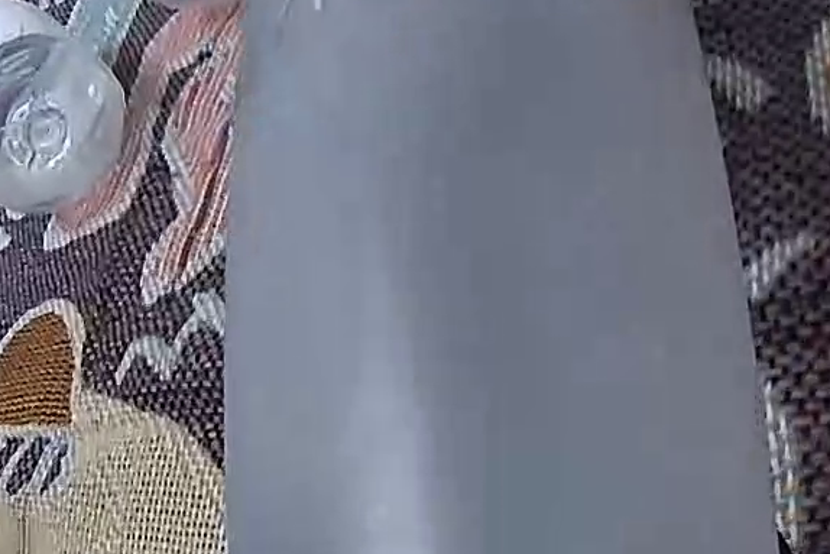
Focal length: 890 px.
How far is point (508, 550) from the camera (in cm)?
8.2
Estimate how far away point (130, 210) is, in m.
0.265
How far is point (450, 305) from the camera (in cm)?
9.0
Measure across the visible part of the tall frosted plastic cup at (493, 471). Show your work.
Physical size: about 6.1 cm
Edge pixels: (229, 490), (763, 452)
Apparent size = sqrt((763 - 229)^2 + (490 - 452)^2) = 535 px
